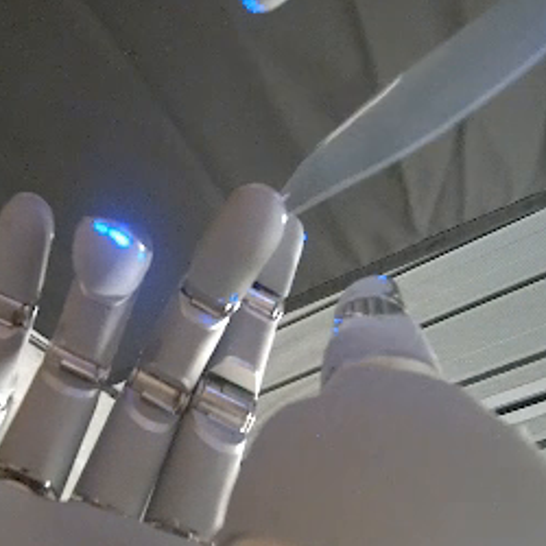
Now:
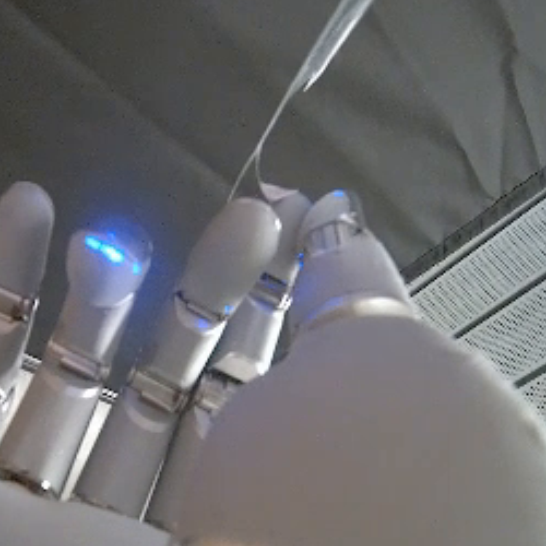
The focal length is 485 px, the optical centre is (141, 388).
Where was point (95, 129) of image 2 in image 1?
[65, 50]
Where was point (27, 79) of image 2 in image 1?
out of view
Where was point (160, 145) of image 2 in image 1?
[131, 90]
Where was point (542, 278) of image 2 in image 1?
[440, 318]
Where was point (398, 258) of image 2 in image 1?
[328, 270]
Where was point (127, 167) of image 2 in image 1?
[92, 102]
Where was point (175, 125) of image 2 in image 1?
[150, 74]
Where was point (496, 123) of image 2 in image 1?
[439, 170]
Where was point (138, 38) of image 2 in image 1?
out of view
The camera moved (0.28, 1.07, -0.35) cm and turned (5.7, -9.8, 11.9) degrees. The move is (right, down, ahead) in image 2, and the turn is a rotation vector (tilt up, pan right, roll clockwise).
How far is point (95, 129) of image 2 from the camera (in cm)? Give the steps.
In image 1: (65, 50)
Lens distortion: small, but non-square pixels can throw off triangulation
Depth ≈ 51.4 cm
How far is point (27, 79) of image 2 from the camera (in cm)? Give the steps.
In image 1: out of view, so can't triangulate
Depth ≈ 47.0 cm
